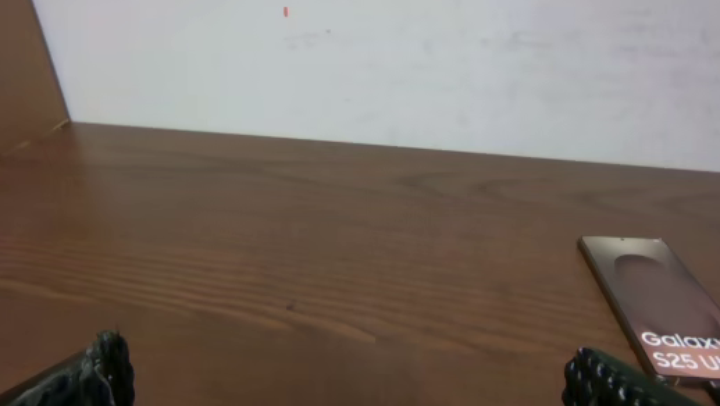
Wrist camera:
Depth to point column 91, row 267, please.
=> Looks like 38.3 centimeters.
Depth to the wall @ column 464, row 46, please.
=> Looks like 54.6 centimeters.
Depth to point column 280, row 142, please.
=> Looks like 62.5 centimeters.
Depth to point column 160, row 289, please.
=> Looks like 36.0 centimeters.
Depth to point column 103, row 399, please.
=> Looks like 8.2 centimeters.
